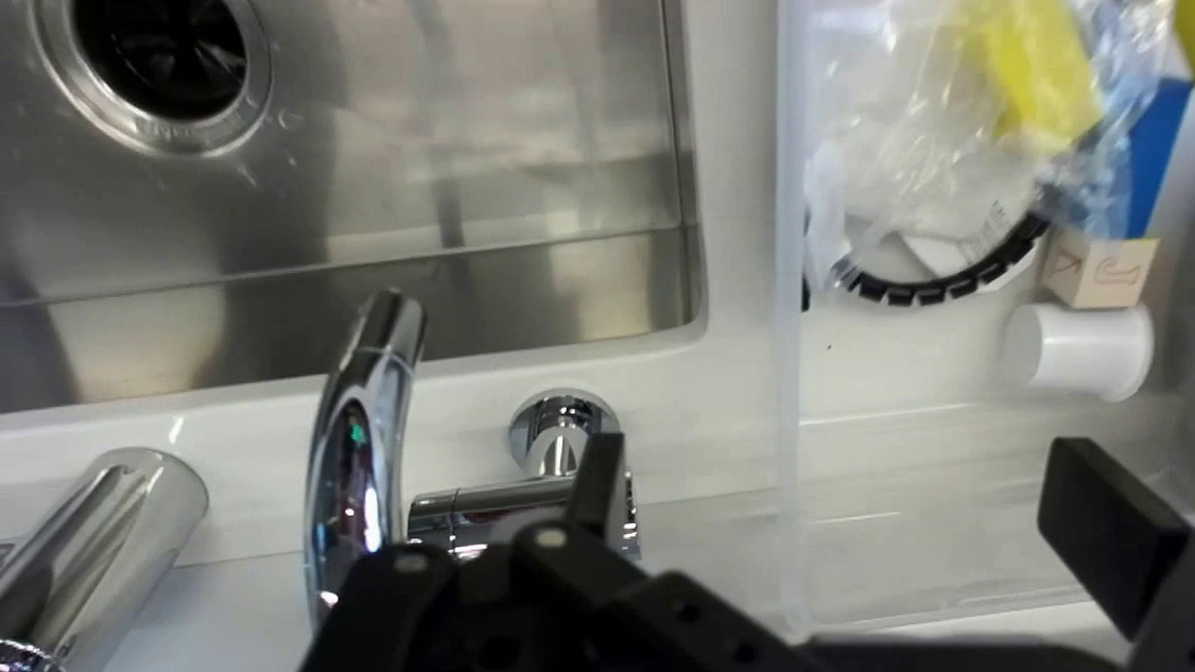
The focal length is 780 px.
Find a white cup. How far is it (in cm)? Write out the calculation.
Location: (1083, 351)
Edges: (1077, 390), (1078, 310)
Size in the image = sqrt((1078 - 1077)^2 + (390 - 310)^2) = 80 px
Real size ≈ 3.7 cm
Depth = focal length * real size / size in the image = 780 * 3.7 / 80 = 36.1 cm
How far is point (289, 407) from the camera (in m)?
0.368
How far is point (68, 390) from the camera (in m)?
0.483
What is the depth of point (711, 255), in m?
0.350
